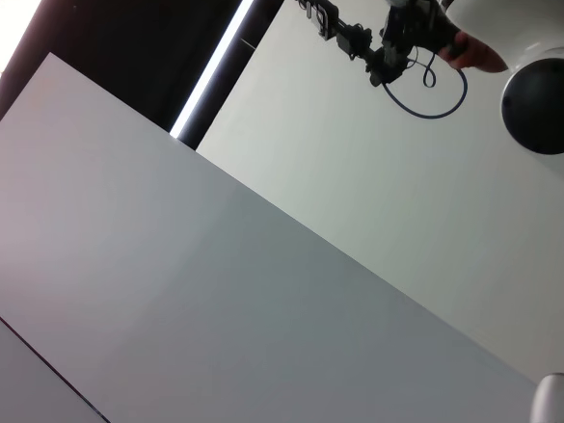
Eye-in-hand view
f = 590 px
(1) From where the camera stands, is the spot at pixel 326,214 or the spot at pixel 173,86 closer?
Solution: The spot at pixel 326,214.
(2) From where the camera stands, is the spot at pixel 153,18 or the spot at pixel 563,335 closer?
Solution: The spot at pixel 563,335.
(3) From where the camera stands, is the spot at pixel 86,372 or the spot at pixel 185,111 closer?
Solution: The spot at pixel 86,372.
(4) How much is the distance from the spot at pixel 326,214 to the spot at pixel 20,327? Report lengths in m.
Solution: About 1.93 m.
